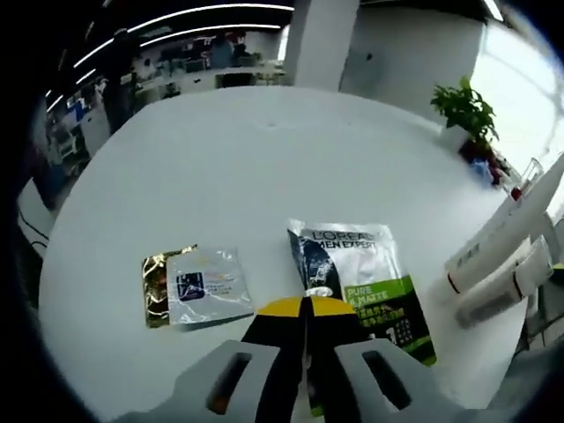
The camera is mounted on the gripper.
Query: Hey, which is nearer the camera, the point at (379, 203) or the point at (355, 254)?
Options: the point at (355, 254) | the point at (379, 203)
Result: the point at (355, 254)
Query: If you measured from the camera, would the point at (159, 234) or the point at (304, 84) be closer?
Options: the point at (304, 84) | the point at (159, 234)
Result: the point at (159, 234)
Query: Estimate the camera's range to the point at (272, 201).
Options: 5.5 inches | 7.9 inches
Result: 7.9 inches
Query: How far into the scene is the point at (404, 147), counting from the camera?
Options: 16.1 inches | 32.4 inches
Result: 16.1 inches
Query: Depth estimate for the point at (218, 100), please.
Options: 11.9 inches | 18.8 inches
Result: 18.8 inches
